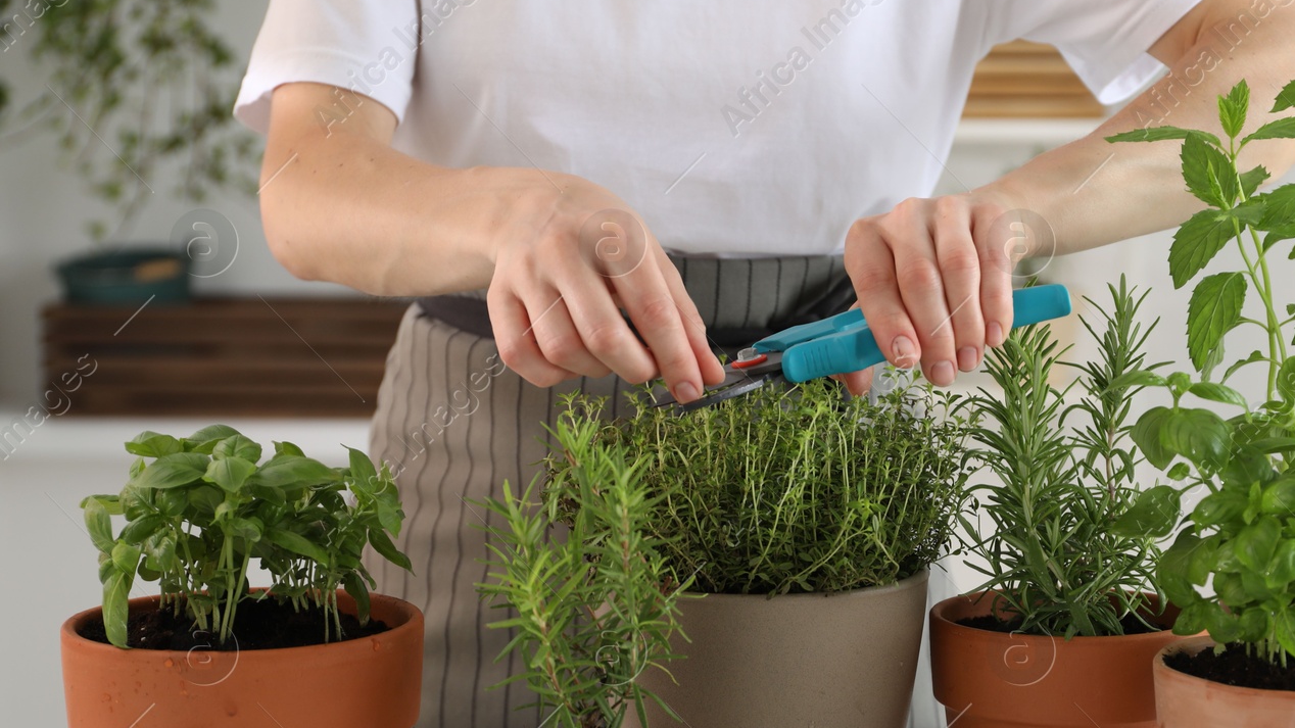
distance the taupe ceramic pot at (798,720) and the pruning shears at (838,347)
Close to 6.4 inches.

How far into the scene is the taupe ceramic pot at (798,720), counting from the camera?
Approximately 34.4 inches.

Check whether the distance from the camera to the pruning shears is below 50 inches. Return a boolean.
true

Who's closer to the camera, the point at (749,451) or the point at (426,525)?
The point at (749,451), by the look of it.

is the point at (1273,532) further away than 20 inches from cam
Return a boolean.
true

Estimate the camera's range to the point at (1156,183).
Around 45.9 inches.

